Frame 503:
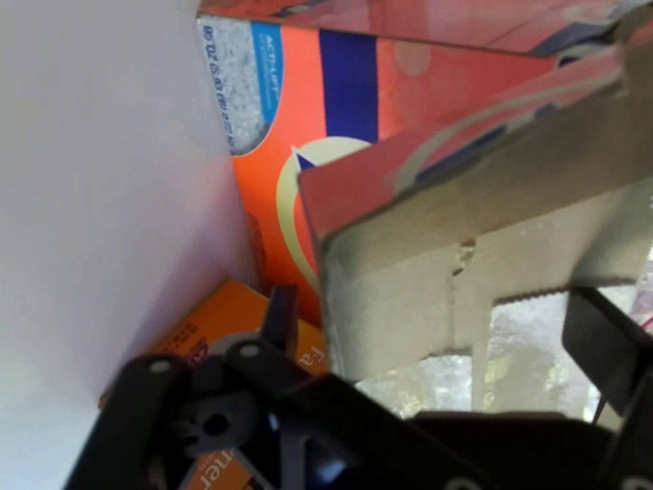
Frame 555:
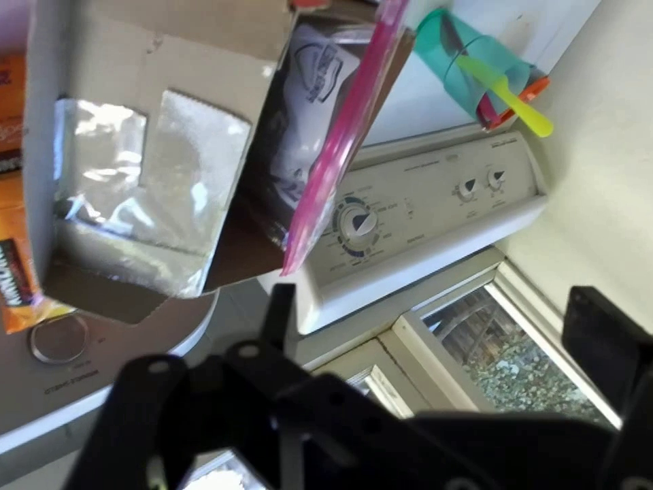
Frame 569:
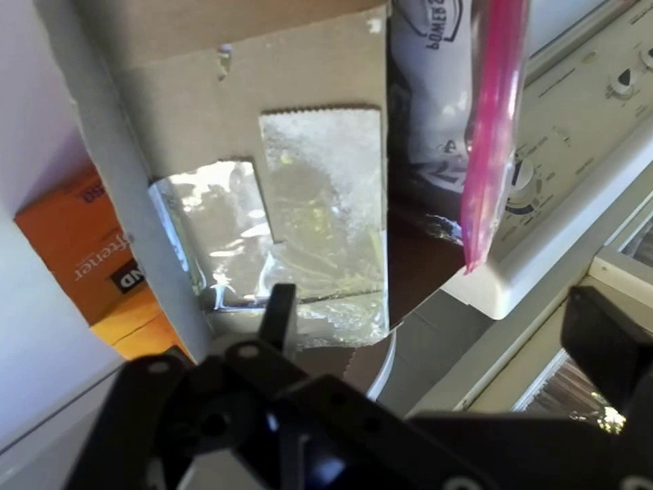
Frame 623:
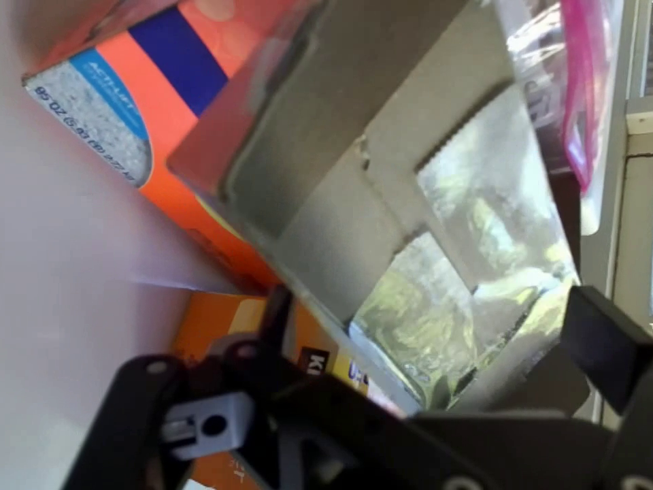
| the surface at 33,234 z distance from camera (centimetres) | 25 |
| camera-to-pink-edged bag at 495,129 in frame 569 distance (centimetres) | 23 |
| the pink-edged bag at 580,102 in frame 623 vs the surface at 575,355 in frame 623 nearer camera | surface at 575,355 in frame 623 |
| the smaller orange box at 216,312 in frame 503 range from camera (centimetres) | 30 |
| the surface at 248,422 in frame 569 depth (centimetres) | 12 |
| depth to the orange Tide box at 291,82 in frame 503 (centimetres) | 22 |
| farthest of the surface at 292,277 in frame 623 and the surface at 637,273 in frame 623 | surface at 637,273 in frame 623 |
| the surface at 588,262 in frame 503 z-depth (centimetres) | 15 |
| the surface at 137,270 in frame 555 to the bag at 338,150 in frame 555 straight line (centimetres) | 17 |
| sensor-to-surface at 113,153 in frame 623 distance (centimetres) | 27 |
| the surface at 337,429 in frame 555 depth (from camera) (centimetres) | 8 |
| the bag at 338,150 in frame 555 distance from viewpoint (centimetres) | 31 |
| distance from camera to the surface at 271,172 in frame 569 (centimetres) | 22 |
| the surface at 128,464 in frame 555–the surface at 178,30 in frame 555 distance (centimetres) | 22 |
